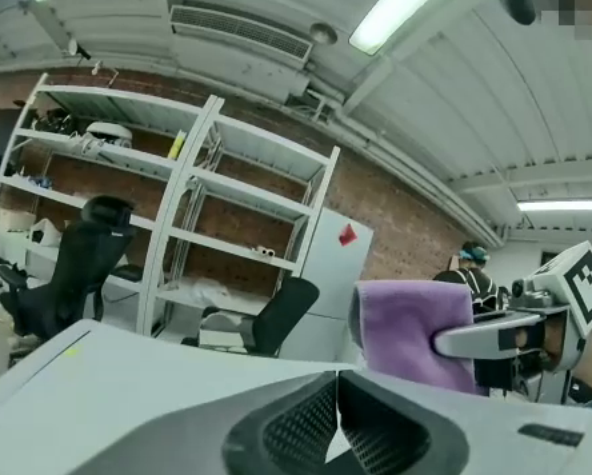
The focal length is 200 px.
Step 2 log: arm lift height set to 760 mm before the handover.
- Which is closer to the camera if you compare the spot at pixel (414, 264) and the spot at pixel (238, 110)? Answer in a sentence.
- The spot at pixel (238, 110) is nearer.
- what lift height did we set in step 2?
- The lift height was set to 760 mm.
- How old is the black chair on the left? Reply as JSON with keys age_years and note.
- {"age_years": null, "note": "can't tell the chair's age from a photo"}
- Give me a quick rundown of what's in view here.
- It's an indoor workspace with a brick wall, tall white shelving units and black office chairs behind a pale table. On the right, a gripper is holding a piece of fabric, and a person wearing something on their head is behind it. The camera's own dark gripper fingers show at the bottom.
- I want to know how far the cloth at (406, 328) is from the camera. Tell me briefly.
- About 0.16 m from the camera.
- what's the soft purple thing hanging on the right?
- A cloth, maybe a towel
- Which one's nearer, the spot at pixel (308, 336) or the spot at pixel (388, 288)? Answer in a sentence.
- Pretty sure it's the spot at pixel (388, 288).
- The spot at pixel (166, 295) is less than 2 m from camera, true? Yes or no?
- yes
